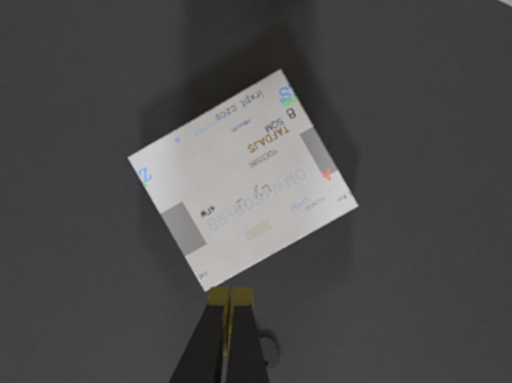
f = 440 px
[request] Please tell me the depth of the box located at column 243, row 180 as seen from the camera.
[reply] About 24.8 centimetres
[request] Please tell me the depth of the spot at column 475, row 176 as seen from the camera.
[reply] About 26.5 centimetres
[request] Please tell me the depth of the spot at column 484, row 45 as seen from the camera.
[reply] About 26.2 centimetres
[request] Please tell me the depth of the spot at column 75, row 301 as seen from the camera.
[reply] About 28.1 centimetres
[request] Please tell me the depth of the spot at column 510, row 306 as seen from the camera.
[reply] About 26.7 centimetres
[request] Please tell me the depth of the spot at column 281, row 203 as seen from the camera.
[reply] About 24.7 centimetres
